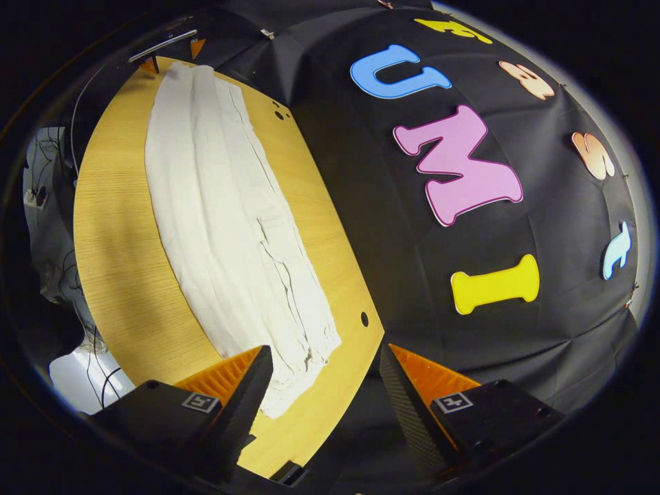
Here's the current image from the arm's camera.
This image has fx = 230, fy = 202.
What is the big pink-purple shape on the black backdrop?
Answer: A letter M
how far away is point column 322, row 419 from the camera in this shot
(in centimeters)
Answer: approx. 30.8 cm
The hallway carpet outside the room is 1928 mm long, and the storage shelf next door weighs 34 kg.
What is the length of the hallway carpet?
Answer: The hallway carpet is 1928 mm long.
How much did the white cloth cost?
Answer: The photo can't show what the white cloth cost.
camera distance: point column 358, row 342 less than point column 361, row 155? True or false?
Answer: true
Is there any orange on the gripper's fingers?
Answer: Yes, the gripper's fingers have orange parts.
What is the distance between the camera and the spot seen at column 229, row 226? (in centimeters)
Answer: approx. 32.6 cm
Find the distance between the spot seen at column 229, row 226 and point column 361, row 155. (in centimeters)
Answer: approx. 57.1 cm
